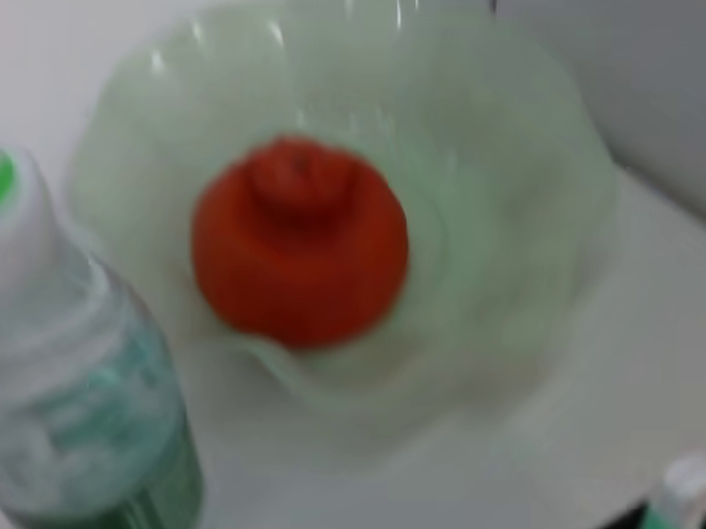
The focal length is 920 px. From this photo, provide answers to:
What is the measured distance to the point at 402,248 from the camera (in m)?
0.37

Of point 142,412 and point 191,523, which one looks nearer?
point 142,412

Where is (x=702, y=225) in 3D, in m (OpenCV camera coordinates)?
(0.161, -0.018, 0.423)

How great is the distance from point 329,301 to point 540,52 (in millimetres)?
152

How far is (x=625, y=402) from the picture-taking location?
1.205 ft

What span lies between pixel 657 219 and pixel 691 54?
7.8cm

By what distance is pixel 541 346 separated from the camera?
15.07 inches

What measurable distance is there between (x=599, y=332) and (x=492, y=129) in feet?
0.34

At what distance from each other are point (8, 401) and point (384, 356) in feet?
0.60

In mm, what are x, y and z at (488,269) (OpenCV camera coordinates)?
(59, 2, 400)

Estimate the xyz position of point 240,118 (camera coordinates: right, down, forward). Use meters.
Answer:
(-0.053, -0.069, 0.437)

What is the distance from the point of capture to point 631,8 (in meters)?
0.40

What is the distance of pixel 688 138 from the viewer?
0.41m

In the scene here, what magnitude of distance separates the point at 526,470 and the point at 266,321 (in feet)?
0.37

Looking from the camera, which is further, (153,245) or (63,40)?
(63,40)

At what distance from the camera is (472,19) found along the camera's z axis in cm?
42.4

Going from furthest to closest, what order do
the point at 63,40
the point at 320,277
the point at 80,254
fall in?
1. the point at 63,40
2. the point at 320,277
3. the point at 80,254

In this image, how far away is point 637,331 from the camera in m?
0.39

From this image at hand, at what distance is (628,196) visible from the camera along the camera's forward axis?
1.423 feet

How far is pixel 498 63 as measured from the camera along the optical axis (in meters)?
0.41

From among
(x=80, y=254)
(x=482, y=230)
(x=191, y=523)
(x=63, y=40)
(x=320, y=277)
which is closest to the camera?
(x=80, y=254)

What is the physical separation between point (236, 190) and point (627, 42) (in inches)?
7.47

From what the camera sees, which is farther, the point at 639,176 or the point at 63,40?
the point at 63,40
